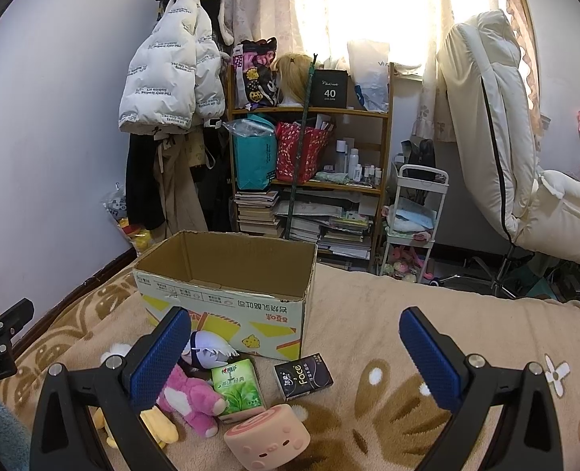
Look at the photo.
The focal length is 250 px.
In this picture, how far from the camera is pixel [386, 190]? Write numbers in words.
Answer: one hundred three centimetres
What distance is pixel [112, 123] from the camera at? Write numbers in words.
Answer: ninety-two centimetres
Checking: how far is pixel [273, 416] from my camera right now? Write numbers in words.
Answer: nineteen centimetres
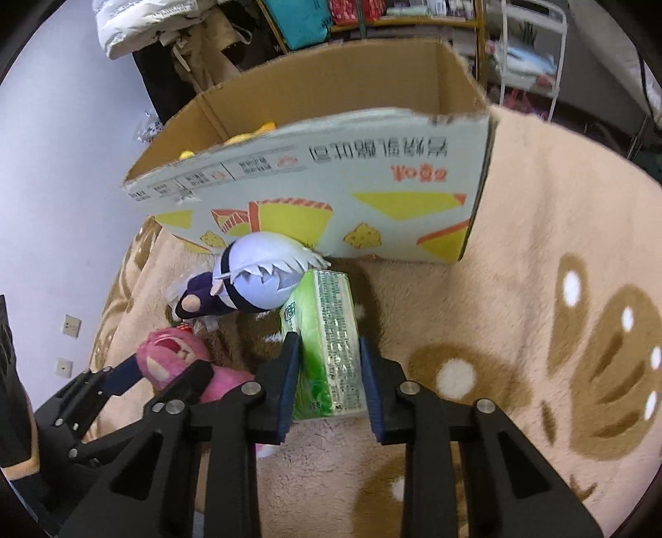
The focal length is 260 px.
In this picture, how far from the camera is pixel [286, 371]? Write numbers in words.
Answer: nine centimetres
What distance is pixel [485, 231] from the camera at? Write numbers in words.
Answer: seventeen centimetres
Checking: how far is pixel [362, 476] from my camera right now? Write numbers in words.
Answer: thirteen centimetres
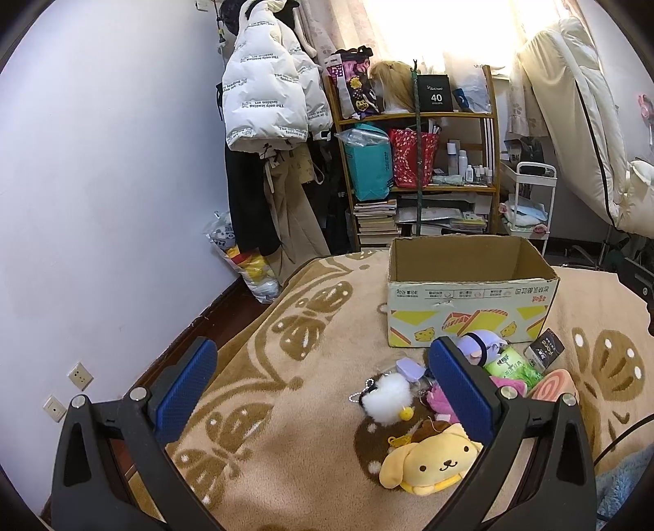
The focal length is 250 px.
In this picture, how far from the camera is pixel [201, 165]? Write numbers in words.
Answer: one hundred two centimetres
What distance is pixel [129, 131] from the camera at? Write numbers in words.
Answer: sixty-seven centimetres
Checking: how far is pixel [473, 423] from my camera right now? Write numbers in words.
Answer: six centimetres
